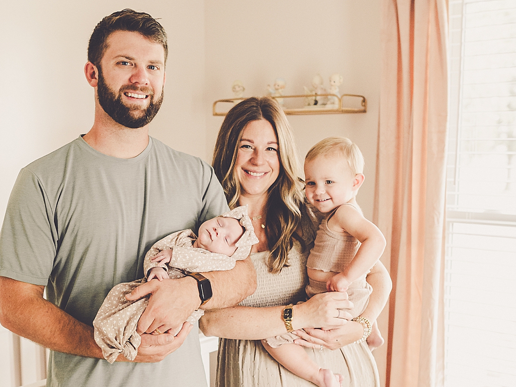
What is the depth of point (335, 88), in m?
2.838
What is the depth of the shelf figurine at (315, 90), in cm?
291.8
